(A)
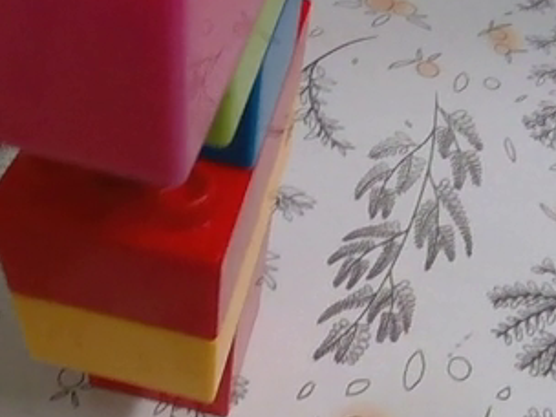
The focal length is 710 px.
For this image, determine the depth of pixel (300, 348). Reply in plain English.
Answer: Maybe 16.9 cm.
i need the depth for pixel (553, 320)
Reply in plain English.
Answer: Estimated at 18.1 cm.
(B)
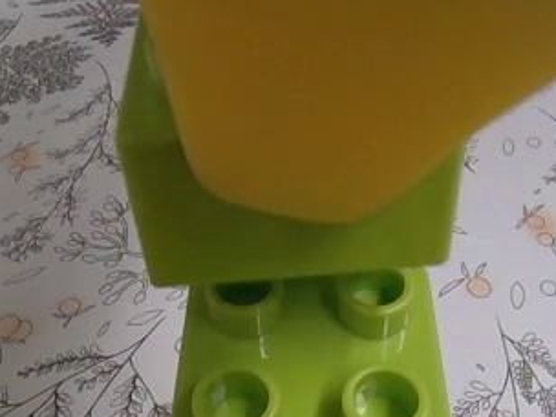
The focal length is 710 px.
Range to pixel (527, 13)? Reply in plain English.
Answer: It's roughly 3.9 cm from the lens.
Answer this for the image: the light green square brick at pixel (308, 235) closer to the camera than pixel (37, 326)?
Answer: yes
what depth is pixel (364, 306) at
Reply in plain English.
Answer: 8.1 cm or so.
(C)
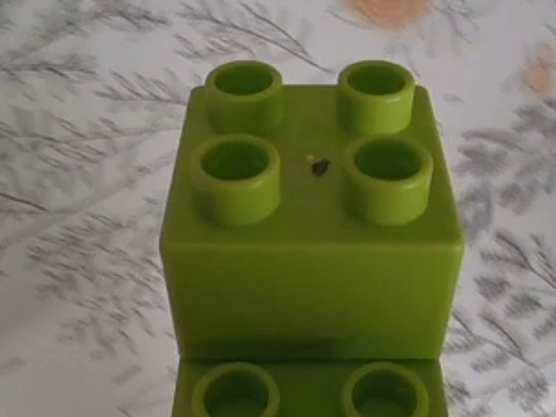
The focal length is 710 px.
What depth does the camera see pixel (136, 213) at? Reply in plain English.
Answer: Roughly 20.5 cm.
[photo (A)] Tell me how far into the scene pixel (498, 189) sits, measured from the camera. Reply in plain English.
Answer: 21.2 cm, roughly.
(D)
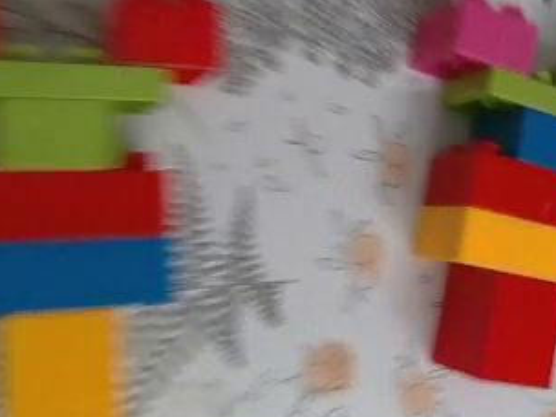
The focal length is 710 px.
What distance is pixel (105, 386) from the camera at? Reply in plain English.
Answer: Roughly 19.8 cm from the viewpoint.
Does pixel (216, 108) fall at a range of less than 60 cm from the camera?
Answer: yes
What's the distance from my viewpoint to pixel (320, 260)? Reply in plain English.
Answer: The camera is 25.4 cm from pixel (320, 260).
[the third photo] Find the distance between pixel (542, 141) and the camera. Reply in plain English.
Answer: The depth is 27.4 cm.
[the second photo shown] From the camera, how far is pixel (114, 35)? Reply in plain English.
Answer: Approximately 36.3 cm.
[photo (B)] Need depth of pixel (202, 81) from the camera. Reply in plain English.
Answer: It's roughly 4.8 cm from the lens.
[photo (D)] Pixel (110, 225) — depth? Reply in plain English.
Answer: Roughly 19.7 cm.
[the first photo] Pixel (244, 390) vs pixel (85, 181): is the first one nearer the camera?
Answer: no
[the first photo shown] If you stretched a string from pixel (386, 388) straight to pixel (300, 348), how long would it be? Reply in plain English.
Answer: Somewhere around 2.2 cm.
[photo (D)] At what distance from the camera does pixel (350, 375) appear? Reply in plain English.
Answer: 25.7 cm, roughly.
